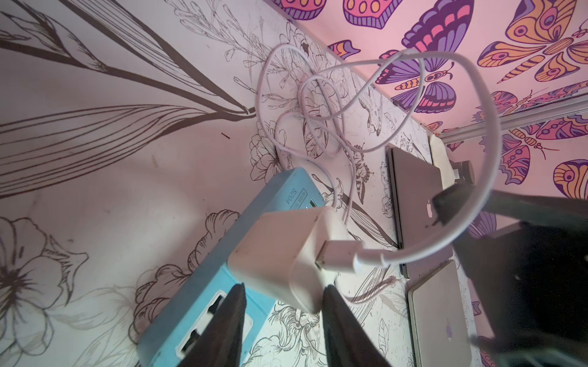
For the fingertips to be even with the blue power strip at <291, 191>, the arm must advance 8.6 cm.
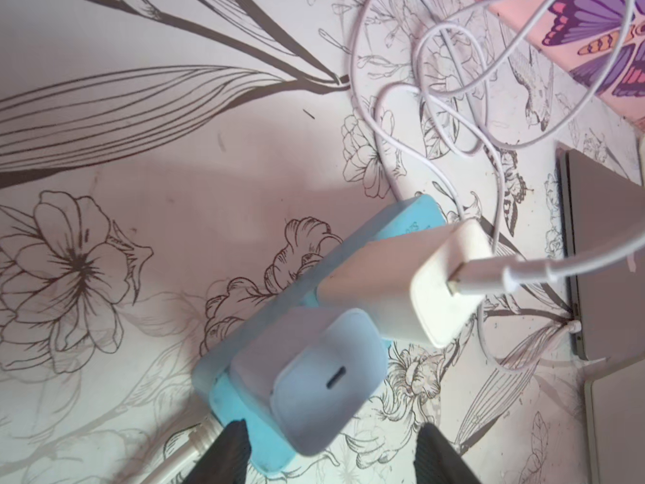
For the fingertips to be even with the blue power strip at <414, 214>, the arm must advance 11.4 cm.
